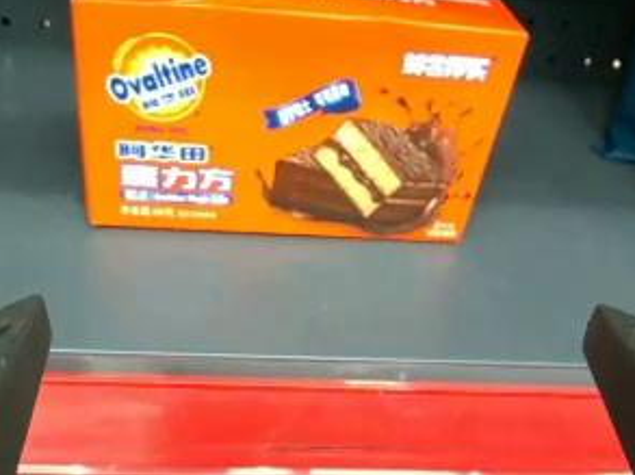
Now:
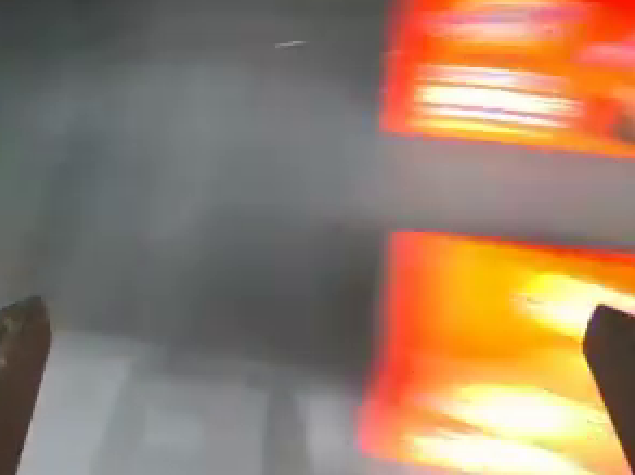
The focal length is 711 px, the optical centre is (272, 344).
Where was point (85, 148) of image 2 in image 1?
out of view
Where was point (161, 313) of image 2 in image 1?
out of view
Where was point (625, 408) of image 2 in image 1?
on the gripper
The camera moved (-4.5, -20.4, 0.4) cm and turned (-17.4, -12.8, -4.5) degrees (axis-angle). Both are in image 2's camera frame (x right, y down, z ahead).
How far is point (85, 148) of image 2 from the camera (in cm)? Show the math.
Match in image 1: out of view, so can't triangulate
Estimated depth: about 39.5 cm
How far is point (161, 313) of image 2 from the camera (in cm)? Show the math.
Match in image 1: out of view, so can't triangulate
Estimated depth: about 34.4 cm
